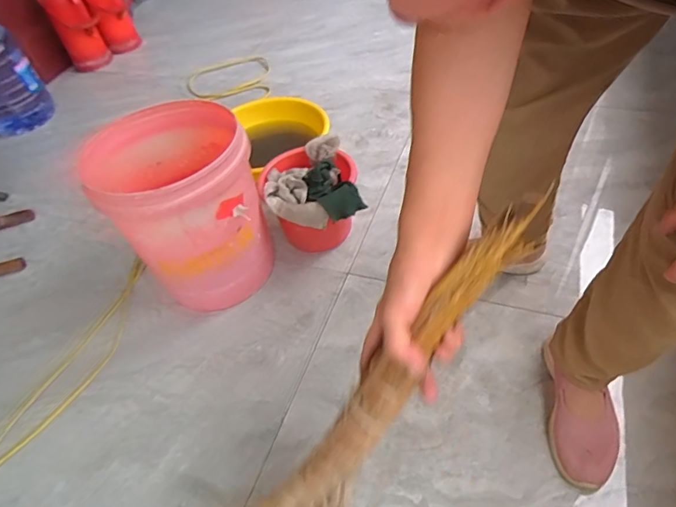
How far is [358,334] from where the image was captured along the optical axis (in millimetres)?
970

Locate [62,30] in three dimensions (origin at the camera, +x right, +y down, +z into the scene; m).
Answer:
(-1.136, -0.921, 1.942)

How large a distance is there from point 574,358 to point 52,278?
1190mm

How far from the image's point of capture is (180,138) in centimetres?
103.7

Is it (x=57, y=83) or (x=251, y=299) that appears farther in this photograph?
(x=57, y=83)

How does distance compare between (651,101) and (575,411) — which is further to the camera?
(651,101)

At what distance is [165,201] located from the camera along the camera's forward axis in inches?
30.96

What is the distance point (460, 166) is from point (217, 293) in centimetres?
73.5

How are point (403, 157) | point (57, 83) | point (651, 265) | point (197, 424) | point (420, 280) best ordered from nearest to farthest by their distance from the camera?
point (420, 280) < point (651, 265) < point (197, 424) < point (403, 157) < point (57, 83)

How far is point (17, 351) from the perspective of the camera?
1.05m

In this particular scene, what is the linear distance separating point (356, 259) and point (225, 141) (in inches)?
16.34

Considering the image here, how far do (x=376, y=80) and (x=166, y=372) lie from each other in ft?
4.28

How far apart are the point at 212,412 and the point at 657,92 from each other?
64.42 inches

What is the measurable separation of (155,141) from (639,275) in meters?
0.93

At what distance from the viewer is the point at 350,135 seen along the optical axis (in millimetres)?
1504

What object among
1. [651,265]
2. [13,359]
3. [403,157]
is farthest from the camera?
[403,157]

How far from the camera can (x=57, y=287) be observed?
116.1cm

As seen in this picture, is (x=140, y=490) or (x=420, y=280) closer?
(x=420, y=280)

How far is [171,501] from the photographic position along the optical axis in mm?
788

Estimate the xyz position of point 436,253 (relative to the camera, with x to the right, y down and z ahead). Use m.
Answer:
(0.087, 0.000, 0.403)

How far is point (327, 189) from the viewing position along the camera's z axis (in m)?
1.07

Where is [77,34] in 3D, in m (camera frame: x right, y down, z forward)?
(-1.048, -0.885, 1.895)

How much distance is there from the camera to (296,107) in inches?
56.70
